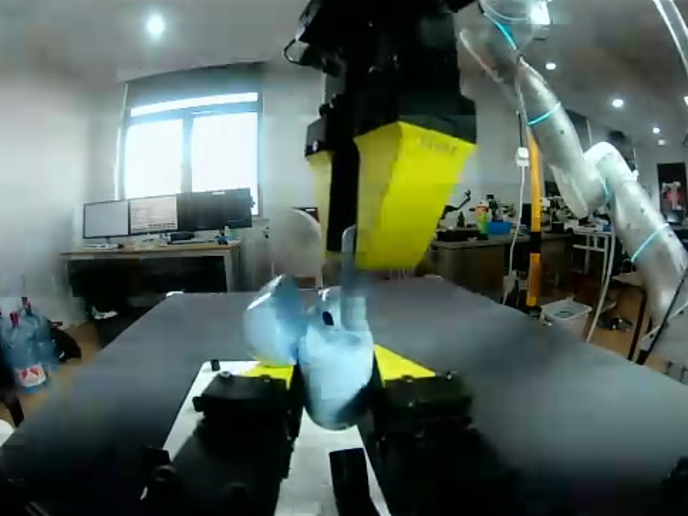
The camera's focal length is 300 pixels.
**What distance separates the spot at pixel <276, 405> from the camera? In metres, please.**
0.069 m

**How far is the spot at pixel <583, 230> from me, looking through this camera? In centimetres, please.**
190.2 cm

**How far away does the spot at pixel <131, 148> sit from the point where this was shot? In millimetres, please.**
2359 mm

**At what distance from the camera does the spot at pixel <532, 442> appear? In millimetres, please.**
166 mm

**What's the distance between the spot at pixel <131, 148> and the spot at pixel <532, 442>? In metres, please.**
3.435 m

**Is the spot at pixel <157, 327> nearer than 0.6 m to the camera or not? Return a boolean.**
true

